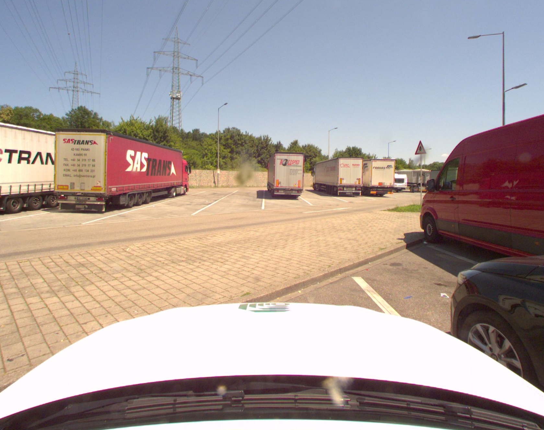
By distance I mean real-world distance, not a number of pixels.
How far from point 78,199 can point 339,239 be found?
1327 centimetres

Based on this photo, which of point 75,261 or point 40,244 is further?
point 40,244

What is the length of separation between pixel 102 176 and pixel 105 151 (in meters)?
1.19

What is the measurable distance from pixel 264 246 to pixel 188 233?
10.5 feet

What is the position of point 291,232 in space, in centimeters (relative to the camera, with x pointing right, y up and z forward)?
(53, -46, 892)

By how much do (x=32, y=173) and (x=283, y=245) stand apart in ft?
48.3

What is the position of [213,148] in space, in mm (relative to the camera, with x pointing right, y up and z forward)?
(-9741, 10818, 50654)

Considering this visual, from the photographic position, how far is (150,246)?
6.97 metres

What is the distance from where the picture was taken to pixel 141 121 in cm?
4374

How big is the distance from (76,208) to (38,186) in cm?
272

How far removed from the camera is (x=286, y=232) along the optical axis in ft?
29.4

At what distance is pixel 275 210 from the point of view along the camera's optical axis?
18.1 meters

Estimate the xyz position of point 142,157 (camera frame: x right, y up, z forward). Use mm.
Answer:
(-8012, 3505, 18724)

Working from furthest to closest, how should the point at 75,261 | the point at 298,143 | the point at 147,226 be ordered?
the point at 298,143, the point at 147,226, the point at 75,261

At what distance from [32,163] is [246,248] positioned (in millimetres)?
14112

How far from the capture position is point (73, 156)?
14444mm

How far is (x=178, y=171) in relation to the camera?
26.6 meters

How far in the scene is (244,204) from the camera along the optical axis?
2162 cm

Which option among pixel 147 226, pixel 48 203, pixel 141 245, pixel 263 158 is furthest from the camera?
pixel 263 158

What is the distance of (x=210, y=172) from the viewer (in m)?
47.6

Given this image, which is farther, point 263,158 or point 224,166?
point 263,158

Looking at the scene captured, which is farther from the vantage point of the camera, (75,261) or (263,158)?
(263,158)

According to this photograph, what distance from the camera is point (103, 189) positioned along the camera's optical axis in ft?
47.2
